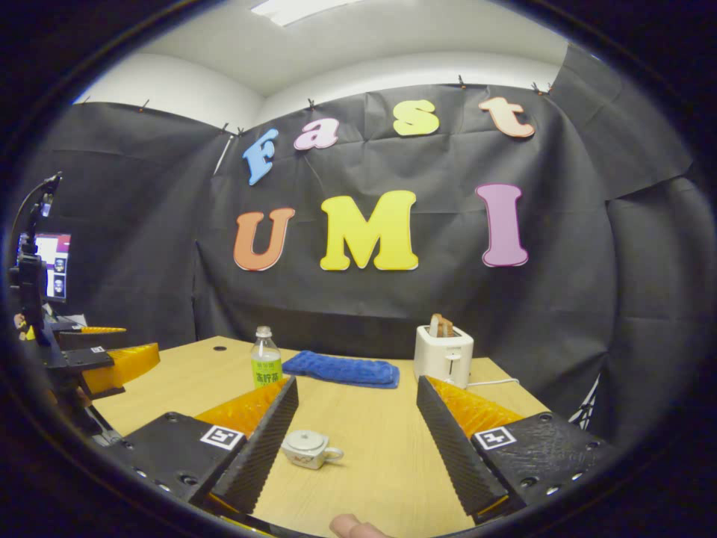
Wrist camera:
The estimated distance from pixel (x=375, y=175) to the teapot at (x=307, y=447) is 91.6 centimeters.
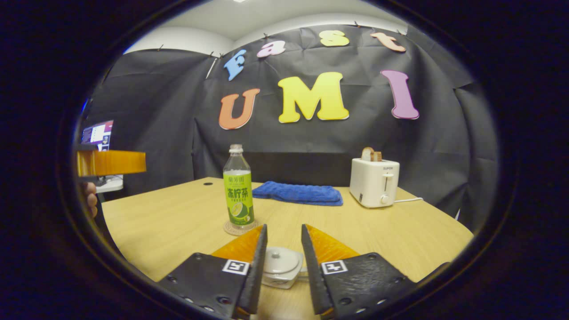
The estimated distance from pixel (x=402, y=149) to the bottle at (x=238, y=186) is 66.5 centimeters.
